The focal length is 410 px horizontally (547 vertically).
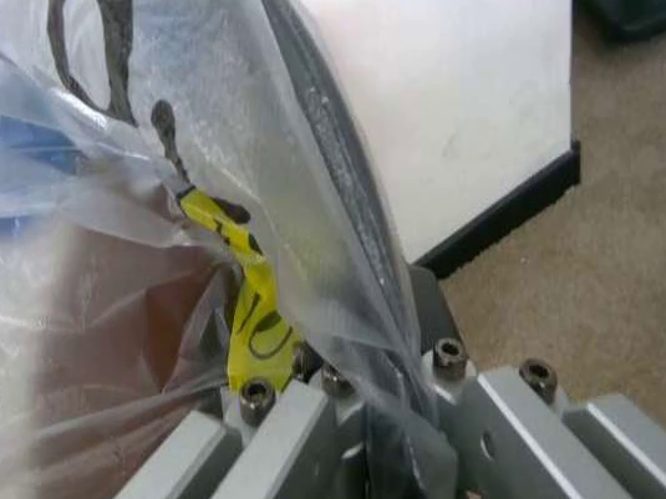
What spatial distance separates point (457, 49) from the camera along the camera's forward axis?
46.1cm

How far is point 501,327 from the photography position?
0.531 meters

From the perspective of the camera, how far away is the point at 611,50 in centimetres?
72.7

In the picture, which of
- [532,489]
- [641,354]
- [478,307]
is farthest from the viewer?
[478,307]

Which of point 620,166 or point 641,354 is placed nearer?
point 641,354

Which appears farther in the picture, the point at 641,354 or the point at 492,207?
the point at 492,207

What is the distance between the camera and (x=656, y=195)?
1.802ft

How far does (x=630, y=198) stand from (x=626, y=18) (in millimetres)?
263

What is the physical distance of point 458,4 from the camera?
44.1cm

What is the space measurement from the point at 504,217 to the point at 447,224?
0.090 meters

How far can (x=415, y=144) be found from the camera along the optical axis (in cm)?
49.5

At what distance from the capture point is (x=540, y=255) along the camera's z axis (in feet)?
1.856

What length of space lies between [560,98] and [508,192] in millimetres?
109

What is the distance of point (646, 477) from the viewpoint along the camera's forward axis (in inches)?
2.55

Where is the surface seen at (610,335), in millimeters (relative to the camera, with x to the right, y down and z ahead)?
(322, 75, 476)

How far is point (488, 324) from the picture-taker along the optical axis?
0.540m

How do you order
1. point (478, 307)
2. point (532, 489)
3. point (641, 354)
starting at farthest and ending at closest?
point (478, 307)
point (641, 354)
point (532, 489)

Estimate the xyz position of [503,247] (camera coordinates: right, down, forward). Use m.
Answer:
(0.247, -0.002, 0.593)

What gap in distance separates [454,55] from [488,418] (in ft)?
1.457

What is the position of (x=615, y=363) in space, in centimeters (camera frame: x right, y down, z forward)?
(31.5, 9.6, 45.6)

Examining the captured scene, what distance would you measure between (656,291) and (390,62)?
372 mm

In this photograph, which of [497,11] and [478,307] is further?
[478,307]

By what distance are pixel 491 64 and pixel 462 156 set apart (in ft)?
0.287
